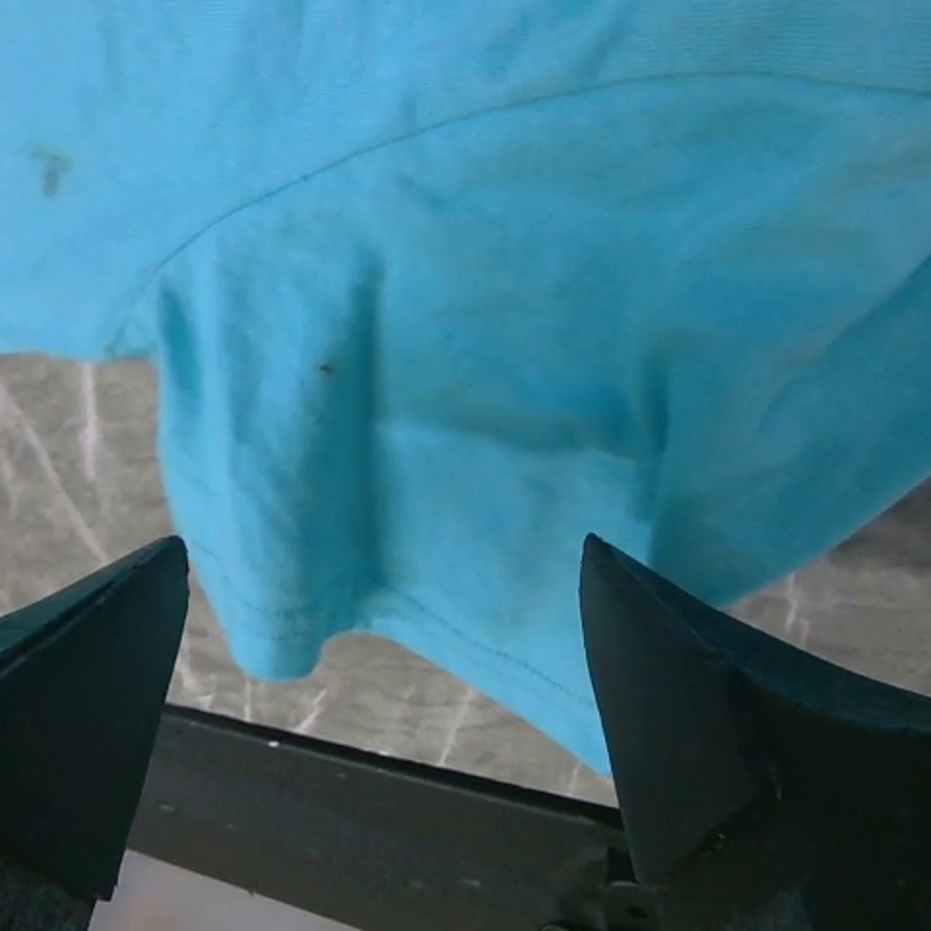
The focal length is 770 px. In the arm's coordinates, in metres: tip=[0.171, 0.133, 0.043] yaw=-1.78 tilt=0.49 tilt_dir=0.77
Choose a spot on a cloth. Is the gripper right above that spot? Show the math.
Cloth: at (489, 282)
Spot straight below the gripper: (440, 472)
Offset right in the image ≈ 0.009 m
Offset up in the image ≈ 0.046 m
Image right, in the arm's axes = (cos(yaw), sin(yaw)) = (cos(-1.78), sin(-1.78)) = (-0.208, -0.978)
Image up, in the arm's axes = (-sin(yaw), cos(yaw)) = (0.978, -0.208)
Move = offset right · image right + offset up · image up = 0.009 · (-0.208, -0.978) + 0.046 · (0.978, -0.208) = (0.043, -0.018) m
Goal = tip + move = (0.171, 0.133) + (0.043, -0.018) = (0.214, 0.115) m
Length of the move = √(0.043² + (-0.018)²) = 0.047 m
Lined up (within 0.02 m)? 0.047 ≥ 0.02, so no
